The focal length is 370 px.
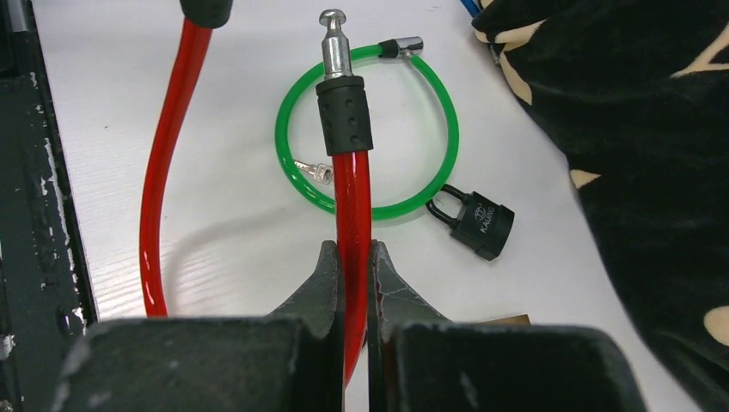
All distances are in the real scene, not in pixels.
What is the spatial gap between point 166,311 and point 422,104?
0.334 m

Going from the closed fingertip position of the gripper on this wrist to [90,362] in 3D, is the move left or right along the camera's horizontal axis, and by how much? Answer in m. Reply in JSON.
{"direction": "left", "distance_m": 0.022}

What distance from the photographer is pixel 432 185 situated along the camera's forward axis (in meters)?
0.362

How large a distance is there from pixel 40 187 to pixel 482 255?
377mm

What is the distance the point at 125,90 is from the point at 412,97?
0.292 meters

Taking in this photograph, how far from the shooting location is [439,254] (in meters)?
0.359

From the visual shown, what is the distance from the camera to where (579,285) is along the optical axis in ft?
1.285

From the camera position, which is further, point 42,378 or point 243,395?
point 42,378

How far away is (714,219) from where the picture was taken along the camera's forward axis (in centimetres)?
32.5

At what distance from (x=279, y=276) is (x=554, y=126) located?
366 millimetres

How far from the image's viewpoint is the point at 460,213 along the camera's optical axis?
0.373 meters

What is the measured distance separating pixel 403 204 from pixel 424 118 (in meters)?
0.130

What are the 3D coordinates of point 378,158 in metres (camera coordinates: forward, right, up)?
(0.385, 0.017, 0.051)

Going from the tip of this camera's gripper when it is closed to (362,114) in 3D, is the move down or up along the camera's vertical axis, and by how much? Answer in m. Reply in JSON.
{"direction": "up", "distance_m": 0.048}

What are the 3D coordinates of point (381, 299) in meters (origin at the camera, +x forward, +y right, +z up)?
(0.088, 0.004, -0.022)

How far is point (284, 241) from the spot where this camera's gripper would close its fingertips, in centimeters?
18.3

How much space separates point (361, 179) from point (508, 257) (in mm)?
297

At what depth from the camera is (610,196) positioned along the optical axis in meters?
0.398

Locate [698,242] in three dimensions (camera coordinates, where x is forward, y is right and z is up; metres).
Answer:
(0.335, 0.305, -0.032)

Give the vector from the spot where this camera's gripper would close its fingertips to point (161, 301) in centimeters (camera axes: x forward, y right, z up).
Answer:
(11.0, -14.0, -5.0)

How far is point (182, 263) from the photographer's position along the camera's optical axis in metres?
0.290

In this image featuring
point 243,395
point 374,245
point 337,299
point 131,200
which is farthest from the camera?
point 131,200

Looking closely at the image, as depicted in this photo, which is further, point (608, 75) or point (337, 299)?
point (608, 75)

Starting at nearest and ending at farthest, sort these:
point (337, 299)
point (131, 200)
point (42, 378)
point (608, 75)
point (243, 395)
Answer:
point (243, 395), point (337, 299), point (42, 378), point (131, 200), point (608, 75)

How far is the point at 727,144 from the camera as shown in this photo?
12.40 inches

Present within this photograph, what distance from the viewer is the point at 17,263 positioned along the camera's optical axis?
0.848 ft

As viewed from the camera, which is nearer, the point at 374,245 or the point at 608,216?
the point at 374,245
